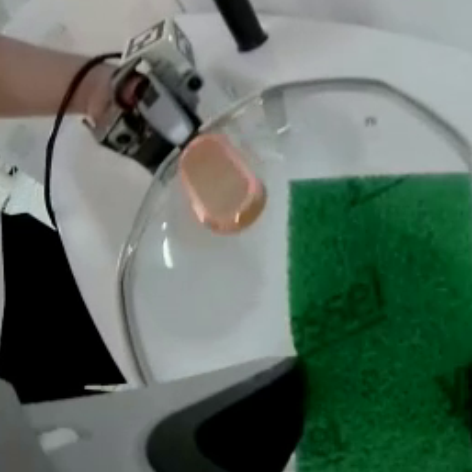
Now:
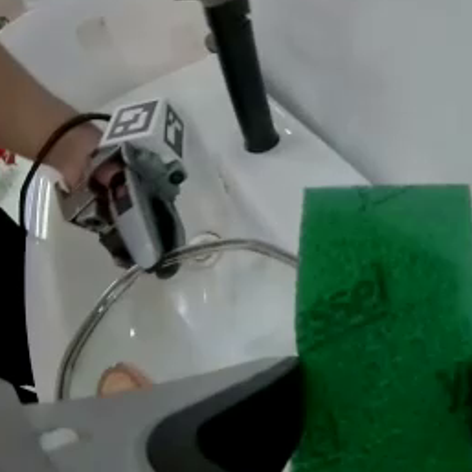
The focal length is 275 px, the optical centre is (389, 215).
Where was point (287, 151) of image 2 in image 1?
[279, 39]
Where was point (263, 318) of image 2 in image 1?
hidden
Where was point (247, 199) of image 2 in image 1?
[256, 82]
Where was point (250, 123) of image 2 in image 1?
[240, 23]
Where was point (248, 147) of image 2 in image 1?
[244, 50]
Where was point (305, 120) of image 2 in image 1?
[287, 17]
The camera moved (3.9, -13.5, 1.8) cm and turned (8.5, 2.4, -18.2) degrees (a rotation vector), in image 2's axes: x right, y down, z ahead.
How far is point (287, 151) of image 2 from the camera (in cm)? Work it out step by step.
Same point in image 1: (279, 39)
Lens distortion: too large to triangulate
Depth by eye ≈ 31.4 cm
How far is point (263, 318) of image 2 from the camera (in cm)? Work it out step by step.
Same point in image 1: hidden, so can't triangulate
Depth by eye ≈ 29.0 cm
